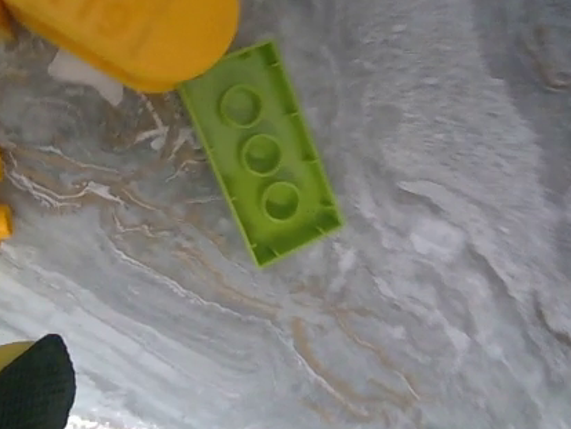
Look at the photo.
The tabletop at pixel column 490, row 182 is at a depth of 8.1 in.
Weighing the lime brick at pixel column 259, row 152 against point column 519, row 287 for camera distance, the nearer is the lime brick at pixel column 259, row 152.
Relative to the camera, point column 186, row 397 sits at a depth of 7.3 in.
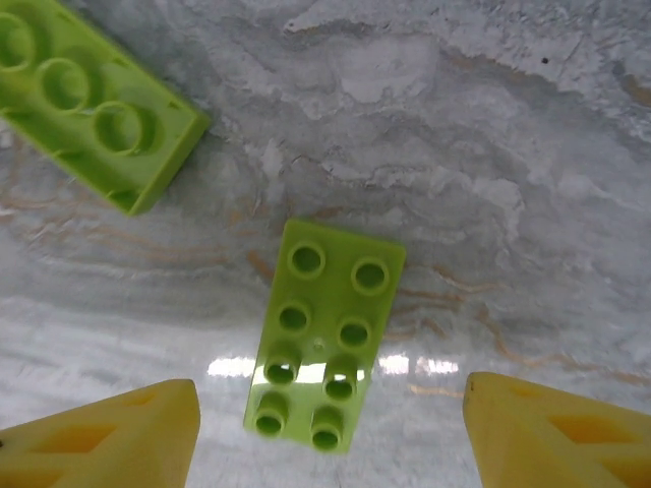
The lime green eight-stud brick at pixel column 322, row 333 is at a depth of 4.2 in.
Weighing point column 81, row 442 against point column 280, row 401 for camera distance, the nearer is point column 81, row 442.
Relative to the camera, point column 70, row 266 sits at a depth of 4.7 in.
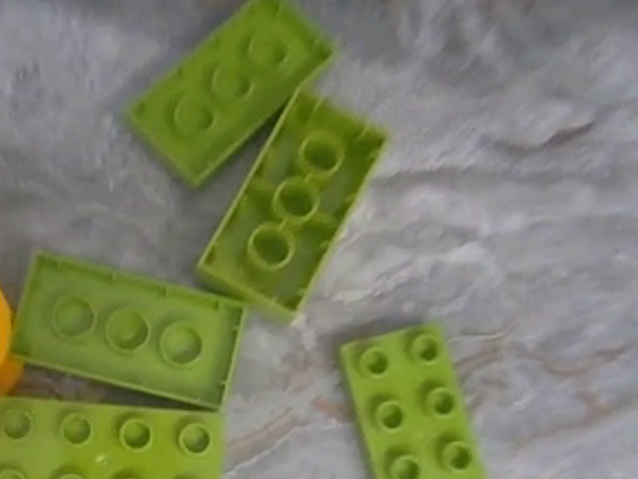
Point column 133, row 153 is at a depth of 10.6 in.
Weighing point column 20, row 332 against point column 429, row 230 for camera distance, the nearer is point column 20, row 332.
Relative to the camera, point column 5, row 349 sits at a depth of 8.5 in.
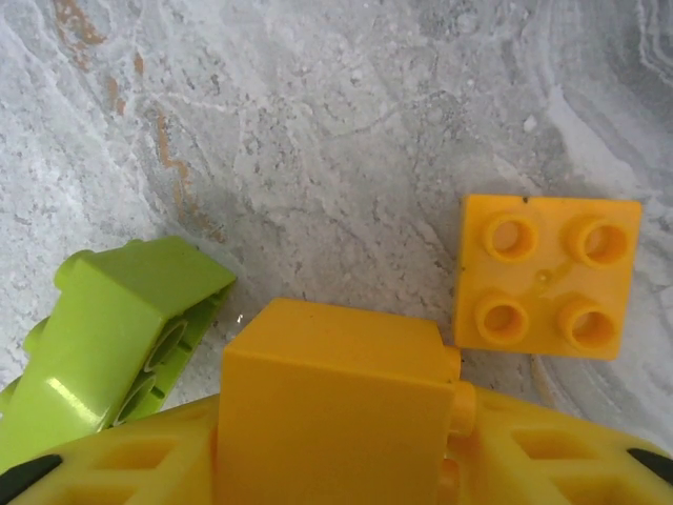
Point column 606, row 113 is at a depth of 3.2 in.
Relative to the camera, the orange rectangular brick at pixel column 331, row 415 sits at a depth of 2.6 in.
